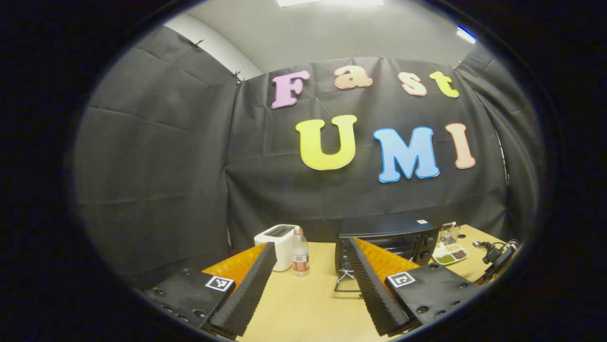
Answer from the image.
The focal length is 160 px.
- deeper of the spot at [431, 109] and the spot at [294, 257]: spot at [431, 109]
- the spot at [431, 109]–the spot at [270, 120] distance (inches): 44.6
- the spot at [237, 135] camera distance (inches): 41.8
